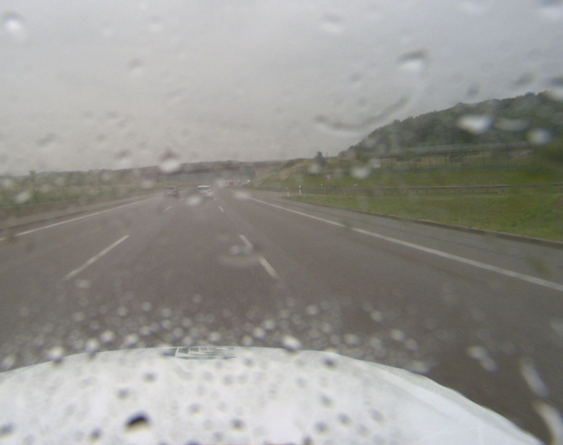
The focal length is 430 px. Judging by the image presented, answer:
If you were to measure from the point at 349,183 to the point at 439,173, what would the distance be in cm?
1725

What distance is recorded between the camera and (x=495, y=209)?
1935cm

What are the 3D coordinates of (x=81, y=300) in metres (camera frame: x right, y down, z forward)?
(-2.65, 1.04, 5.39)

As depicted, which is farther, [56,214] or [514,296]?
[56,214]

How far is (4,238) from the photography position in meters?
11.7

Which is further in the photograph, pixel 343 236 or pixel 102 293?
pixel 343 236

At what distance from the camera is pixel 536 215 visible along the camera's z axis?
17.2m

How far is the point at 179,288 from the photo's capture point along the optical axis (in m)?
6.26

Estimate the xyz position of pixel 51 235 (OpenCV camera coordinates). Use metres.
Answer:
(-7.10, 0.46, 12.31)

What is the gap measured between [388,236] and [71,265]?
341 inches

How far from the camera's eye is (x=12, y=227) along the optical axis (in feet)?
47.3

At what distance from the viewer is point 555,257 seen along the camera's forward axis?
9.87m

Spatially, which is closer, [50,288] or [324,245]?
[50,288]

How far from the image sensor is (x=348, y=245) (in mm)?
11432

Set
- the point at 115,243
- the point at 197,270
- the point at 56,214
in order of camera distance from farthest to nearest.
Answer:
the point at 56,214 → the point at 115,243 → the point at 197,270

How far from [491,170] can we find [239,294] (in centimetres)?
3942

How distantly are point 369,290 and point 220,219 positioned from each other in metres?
12.4

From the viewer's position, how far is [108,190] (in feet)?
111

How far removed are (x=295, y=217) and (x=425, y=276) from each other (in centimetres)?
1270

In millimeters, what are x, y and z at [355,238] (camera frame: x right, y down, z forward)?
(1851, 387, 12469)

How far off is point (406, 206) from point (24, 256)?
2111 cm

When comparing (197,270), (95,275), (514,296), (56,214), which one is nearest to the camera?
(514,296)

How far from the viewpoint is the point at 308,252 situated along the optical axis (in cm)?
998
